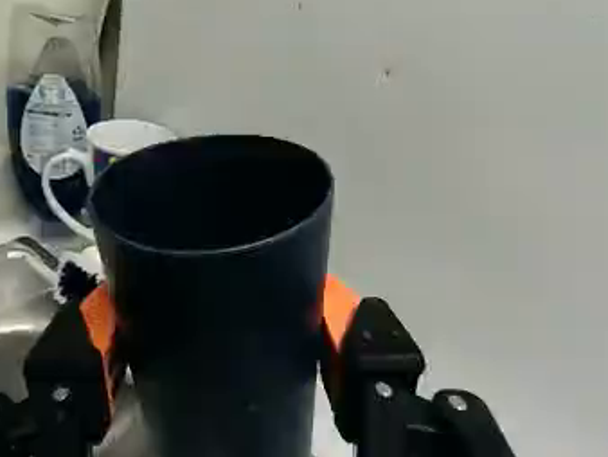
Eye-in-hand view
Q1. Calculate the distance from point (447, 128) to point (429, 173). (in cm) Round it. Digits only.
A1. 3

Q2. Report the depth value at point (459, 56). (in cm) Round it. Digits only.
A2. 30

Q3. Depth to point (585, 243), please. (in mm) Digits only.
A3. 309

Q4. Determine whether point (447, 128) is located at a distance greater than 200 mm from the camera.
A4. Yep

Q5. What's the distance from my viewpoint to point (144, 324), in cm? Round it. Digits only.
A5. 10

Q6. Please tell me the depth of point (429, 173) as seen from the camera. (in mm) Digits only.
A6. 334

